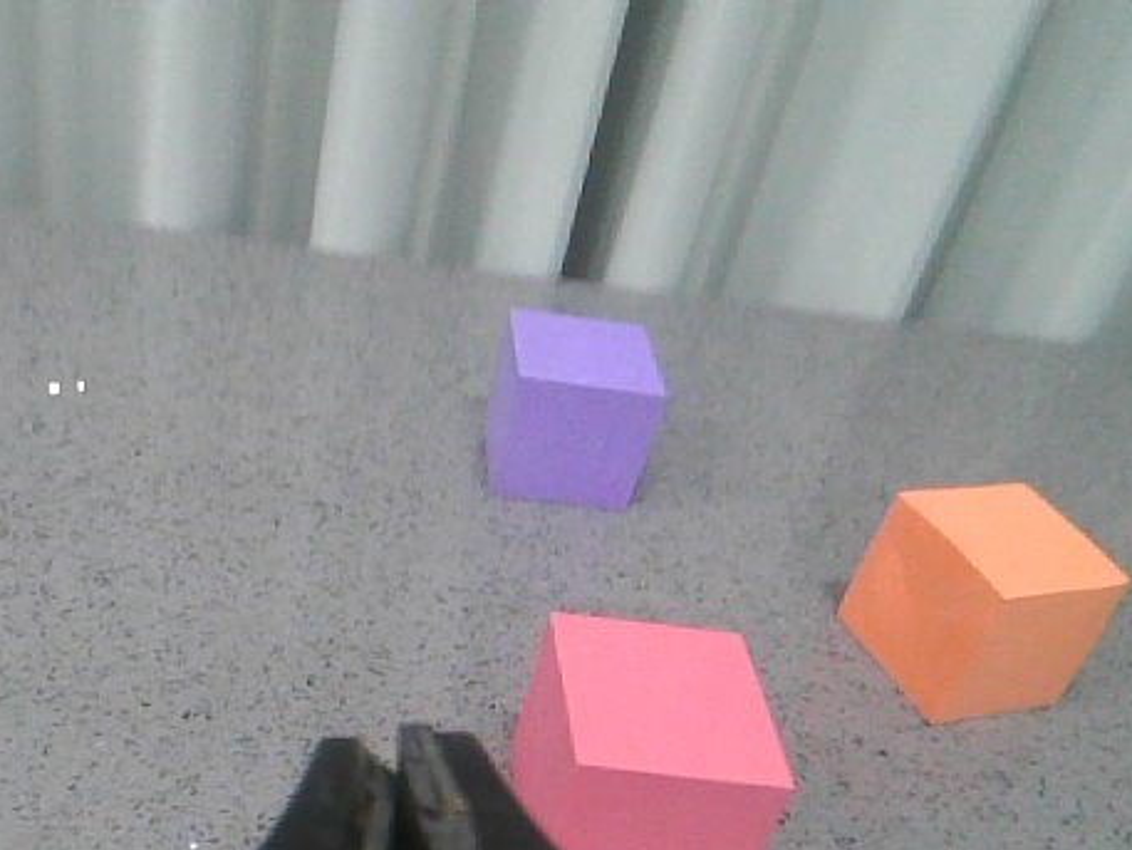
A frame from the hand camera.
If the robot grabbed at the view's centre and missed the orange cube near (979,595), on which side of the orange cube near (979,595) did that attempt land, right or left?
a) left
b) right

a)

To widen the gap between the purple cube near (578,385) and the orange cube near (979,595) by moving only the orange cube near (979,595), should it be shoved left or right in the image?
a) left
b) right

b)

